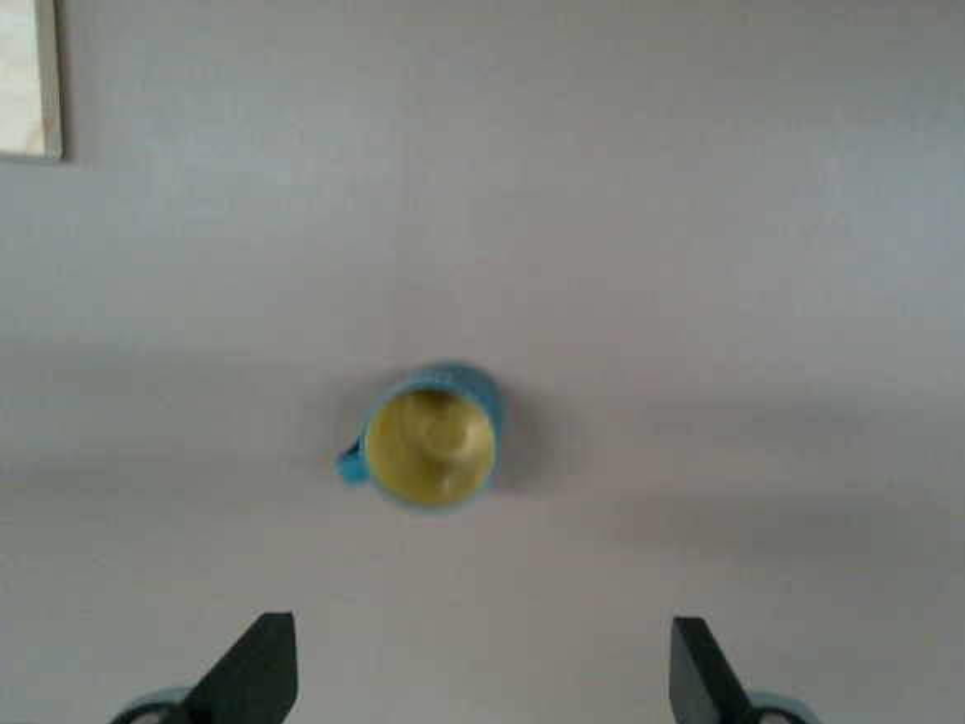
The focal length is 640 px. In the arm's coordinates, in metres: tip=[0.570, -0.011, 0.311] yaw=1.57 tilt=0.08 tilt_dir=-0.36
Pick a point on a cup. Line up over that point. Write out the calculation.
Cup: pixel (426, 446)
Going straight down, the gripper lands at: (525, 398)
Error right in the picture ≈ -0.072 m
Error up in the picture ≈ -0.034 m
Picture right, in the arm's axes = (cos(yaw), sin(yaw)) = (cos(1.57), sin(1.57)) = (0.001, 1.000)
Picture up, in the arm's axes = (-sin(yaw), cos(yaw)) = (-1.000, 0.001)
Move = error right × picture right + error up × picture up = -0.072 × (0.001, 1.000) + (-0.034) × (-1.000, 0.001) = (0.034, -0.072) m
Goal = tip + move = (0.570, -0.011) + (0.034, -0.072) = (0.604, -0.083) m
Length of the move = √(0.034² + (-0.072)²) = 0.080 m
Lined up before moving (within 0.02 m)? 0.080 ≥ 0.02, so no
